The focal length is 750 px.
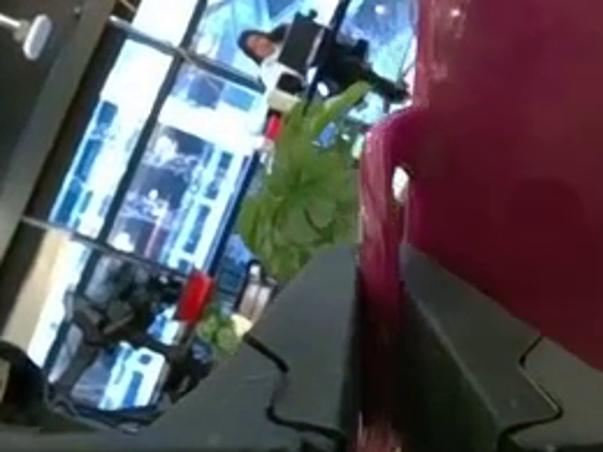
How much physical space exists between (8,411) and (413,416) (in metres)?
0.397

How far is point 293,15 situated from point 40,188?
6.283ft

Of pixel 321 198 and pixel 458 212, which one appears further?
pixel 321 198

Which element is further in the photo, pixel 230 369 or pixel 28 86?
pixel 28 86

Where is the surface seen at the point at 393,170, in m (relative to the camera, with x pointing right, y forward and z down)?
(0.012, 0.100, -0.007)

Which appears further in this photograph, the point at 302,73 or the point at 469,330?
the point at 302,73

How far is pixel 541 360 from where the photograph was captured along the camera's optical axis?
7.2cm

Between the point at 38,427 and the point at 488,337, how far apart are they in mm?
421

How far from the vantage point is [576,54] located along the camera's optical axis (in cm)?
10.1

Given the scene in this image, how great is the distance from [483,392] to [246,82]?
4.760 m

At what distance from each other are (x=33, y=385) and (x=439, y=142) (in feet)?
1.386

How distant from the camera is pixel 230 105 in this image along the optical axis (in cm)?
470.0

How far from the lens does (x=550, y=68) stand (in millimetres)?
101

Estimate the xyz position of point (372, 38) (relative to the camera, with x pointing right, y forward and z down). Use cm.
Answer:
(45.8, 483.5, -122.2)

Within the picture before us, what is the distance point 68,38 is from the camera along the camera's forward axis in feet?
15.114

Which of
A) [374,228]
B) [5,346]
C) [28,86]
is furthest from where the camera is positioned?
[28,86]

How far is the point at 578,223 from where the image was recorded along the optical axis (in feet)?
0.340

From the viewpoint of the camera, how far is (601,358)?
0.108 metres

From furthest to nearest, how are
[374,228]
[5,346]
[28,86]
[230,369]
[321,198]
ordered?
1. [28,86]
2. [321,198]
3. [5,346]
4. [374,228]
5. [230,369]

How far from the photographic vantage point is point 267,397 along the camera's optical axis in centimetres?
6.5

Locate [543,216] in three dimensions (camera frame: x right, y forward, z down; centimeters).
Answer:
(3.3, 10.4, -0.1)

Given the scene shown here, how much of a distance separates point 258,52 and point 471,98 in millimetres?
4797

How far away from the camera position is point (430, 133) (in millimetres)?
103
